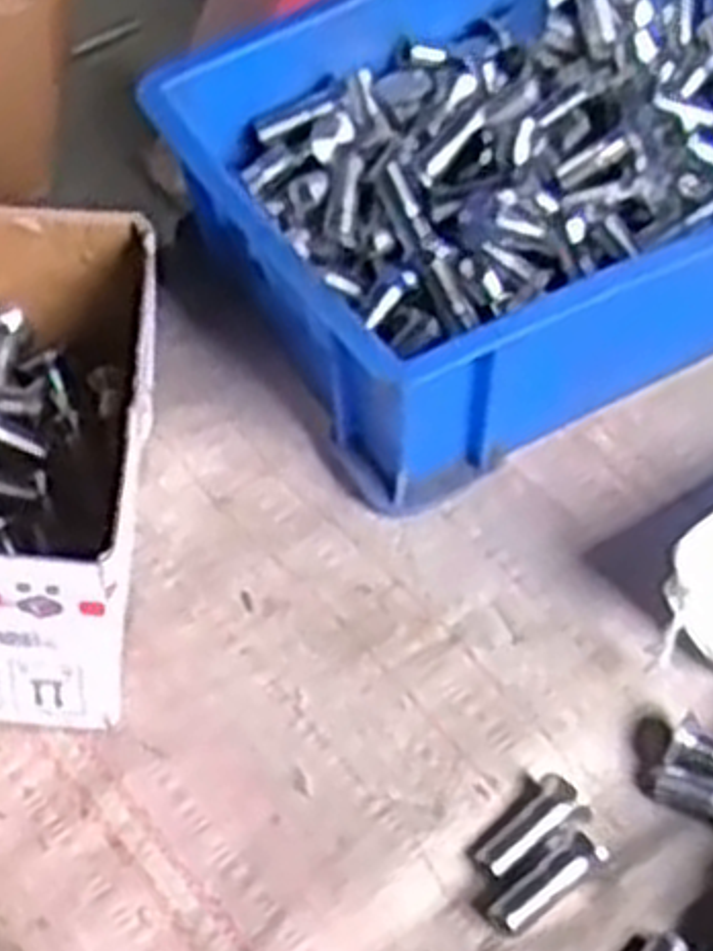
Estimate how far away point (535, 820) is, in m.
0.470
